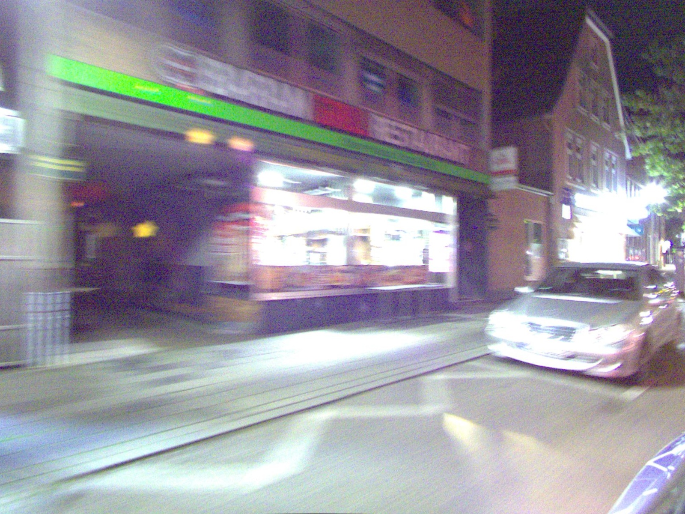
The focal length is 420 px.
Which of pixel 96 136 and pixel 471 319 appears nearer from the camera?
pixel 96 136

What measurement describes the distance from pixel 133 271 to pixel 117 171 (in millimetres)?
5505

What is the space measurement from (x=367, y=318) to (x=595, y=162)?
1616 cm

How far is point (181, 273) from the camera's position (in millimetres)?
10406

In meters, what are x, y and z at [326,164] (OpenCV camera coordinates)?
(-0.34, -1.85, 8.82)

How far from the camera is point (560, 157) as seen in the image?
17.4m

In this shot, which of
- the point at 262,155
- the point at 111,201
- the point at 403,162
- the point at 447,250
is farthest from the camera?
the point at 111,201

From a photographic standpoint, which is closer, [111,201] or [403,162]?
[403,162]

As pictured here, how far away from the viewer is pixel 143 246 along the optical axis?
12569mm

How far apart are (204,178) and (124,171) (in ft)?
6.27

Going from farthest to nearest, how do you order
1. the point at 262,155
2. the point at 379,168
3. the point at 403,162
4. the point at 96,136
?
1. the point at 403,162
2. the point at 379,168
3. the point at 262,155
4. the point at 96,136

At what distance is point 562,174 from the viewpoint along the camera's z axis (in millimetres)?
17534

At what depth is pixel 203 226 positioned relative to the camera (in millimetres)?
9495

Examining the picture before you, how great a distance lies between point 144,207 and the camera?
12.5 meters

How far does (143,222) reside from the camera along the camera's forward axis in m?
12.5

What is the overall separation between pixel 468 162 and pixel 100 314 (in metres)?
10.7

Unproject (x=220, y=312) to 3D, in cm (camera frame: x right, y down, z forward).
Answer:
(-257, 112, 880)

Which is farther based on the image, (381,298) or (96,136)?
(381,298)

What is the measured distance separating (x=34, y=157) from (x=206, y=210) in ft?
11.1

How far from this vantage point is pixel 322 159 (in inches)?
326

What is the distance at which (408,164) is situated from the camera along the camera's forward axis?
10687mm

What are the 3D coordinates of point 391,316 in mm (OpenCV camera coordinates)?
(1133, 1353, 10091)

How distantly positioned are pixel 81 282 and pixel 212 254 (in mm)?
14217
